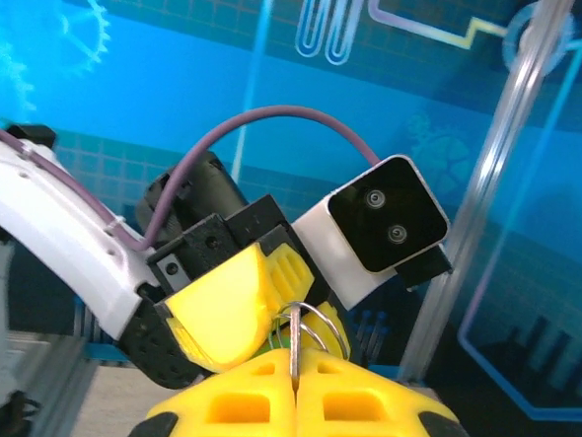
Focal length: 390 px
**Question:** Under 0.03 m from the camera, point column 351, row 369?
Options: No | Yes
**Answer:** No

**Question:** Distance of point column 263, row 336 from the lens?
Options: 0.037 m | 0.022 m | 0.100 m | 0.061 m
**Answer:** 0.100 m

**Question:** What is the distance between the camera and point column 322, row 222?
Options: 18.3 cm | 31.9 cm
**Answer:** 18.3 cm

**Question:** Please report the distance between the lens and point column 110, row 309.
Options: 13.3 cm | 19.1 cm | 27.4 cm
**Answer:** 27.4 cm

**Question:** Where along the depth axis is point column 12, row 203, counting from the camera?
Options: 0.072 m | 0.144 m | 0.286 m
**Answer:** 0.286 m

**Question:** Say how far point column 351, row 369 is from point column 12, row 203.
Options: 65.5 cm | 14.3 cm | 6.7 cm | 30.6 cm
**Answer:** 30.6 cm

